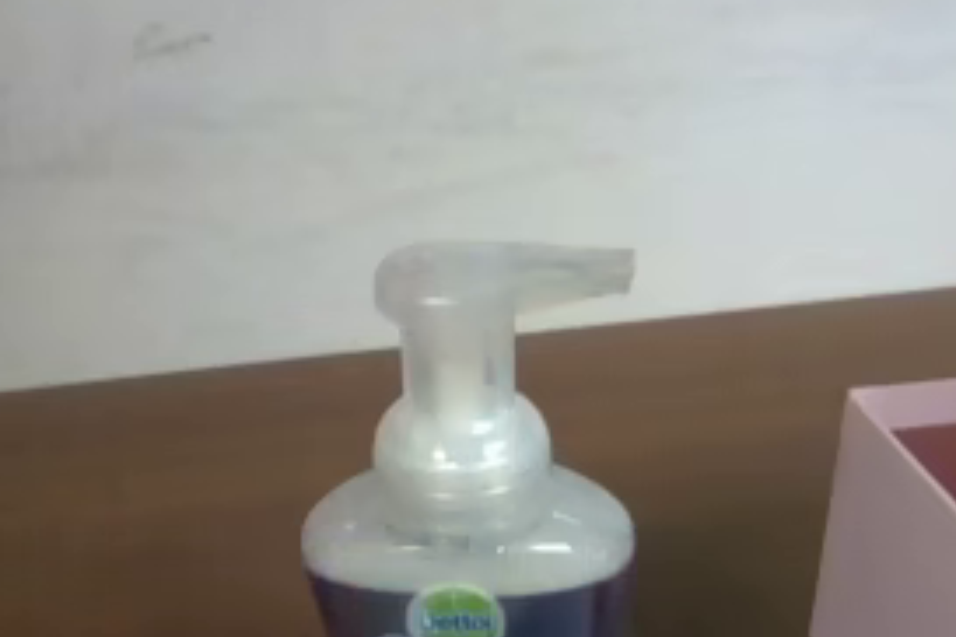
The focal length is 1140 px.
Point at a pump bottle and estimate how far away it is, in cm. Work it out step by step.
Pixel: (470, 547)
Edges: (302, 546), (632, 546)
Size in pixels = 632 − 302 = 330 px
Actual size ≈ 8.0 cm
Depth = focal length × actual size ÷ size in pixels = 1140 × 8.0 ÷ 330 = 27.6 cm
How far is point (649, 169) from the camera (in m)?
0.597
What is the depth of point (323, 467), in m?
0.520
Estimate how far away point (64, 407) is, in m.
0.602
